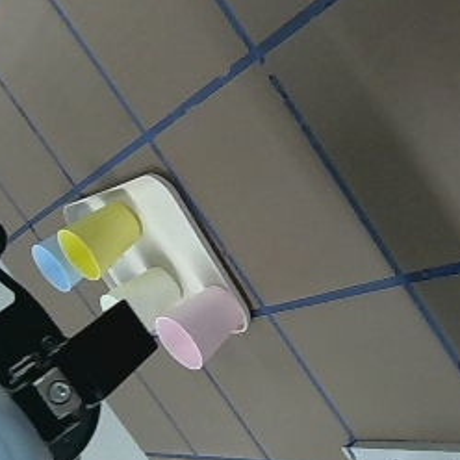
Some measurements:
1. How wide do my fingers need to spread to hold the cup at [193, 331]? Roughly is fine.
That'd be about 7cm.
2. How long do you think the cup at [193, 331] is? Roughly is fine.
close to 10cm
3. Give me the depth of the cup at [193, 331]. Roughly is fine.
Depth: 98cm.
